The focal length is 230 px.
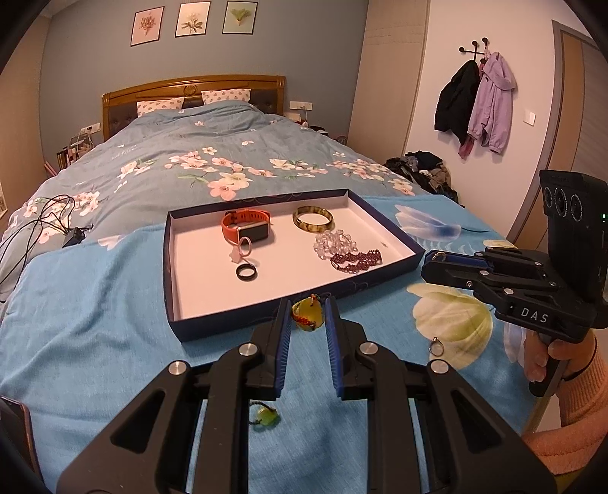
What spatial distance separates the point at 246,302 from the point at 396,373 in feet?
0.591

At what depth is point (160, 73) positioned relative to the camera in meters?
1.373

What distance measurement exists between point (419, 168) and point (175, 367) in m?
1.832

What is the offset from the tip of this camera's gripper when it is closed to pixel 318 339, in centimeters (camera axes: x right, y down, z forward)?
(1.1, 5.0, 6.8)

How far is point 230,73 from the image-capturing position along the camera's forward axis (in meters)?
1.675

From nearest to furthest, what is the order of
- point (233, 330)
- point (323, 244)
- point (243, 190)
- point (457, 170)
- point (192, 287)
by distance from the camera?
point (233, 330), point (192, 287), point (323, 244), point (243, 190), point (457, 170)

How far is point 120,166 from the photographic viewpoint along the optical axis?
2.160ft

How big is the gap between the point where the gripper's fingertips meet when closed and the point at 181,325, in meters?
0.108

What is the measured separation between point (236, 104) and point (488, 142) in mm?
1923

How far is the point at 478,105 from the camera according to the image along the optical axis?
1.014 m

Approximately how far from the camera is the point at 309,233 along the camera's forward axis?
330 millimetres

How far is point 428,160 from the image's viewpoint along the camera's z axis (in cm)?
153.3

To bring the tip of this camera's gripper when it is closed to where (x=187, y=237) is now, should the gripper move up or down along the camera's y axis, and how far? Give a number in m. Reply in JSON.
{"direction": "up", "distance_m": 0.044}

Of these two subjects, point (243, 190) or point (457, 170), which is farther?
point (457, 170)

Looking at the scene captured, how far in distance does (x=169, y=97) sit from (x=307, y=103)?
1.413 metres

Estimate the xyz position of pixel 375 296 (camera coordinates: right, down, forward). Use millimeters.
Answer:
(77, 58, 248)

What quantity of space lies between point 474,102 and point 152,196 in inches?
71.60

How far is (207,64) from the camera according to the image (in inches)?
60.10

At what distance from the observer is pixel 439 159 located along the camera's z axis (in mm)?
1506

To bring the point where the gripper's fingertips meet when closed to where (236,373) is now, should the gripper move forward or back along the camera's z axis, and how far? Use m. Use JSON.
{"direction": "back", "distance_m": 0.064}

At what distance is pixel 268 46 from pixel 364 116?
127.7 centimetres

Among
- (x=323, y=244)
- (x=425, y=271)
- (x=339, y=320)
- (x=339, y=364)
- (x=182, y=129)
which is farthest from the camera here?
(x=182, y=129)

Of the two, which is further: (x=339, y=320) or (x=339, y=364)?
(x=339, y=320)

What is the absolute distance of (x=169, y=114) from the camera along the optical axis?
1.400m

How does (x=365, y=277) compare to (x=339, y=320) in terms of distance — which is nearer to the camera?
(x=339, y=320)

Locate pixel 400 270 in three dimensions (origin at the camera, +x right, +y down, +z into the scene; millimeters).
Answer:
(116, 32, 271)

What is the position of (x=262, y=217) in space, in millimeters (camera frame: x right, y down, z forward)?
(-62, -38, 326)
